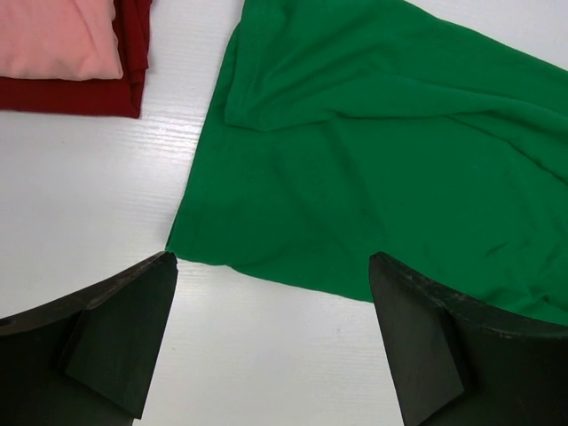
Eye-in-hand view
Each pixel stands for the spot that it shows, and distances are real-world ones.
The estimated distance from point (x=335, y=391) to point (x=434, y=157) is 26.4 centimeters.
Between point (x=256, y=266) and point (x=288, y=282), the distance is 3.6 centimeters.
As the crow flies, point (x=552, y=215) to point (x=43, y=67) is 48.2 centimeters.
